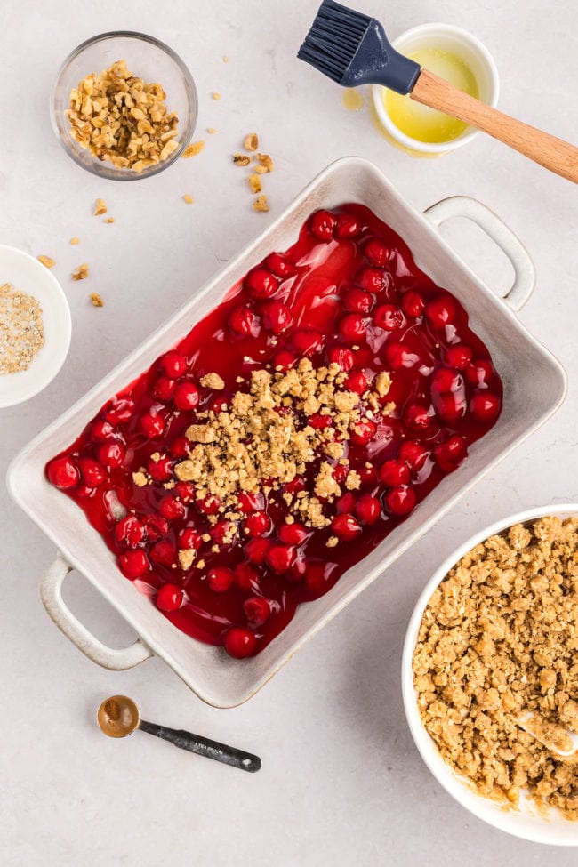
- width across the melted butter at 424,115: 0.057 metres.
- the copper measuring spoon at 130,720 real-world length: 0.103 metres.
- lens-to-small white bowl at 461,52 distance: 0.725 metres.
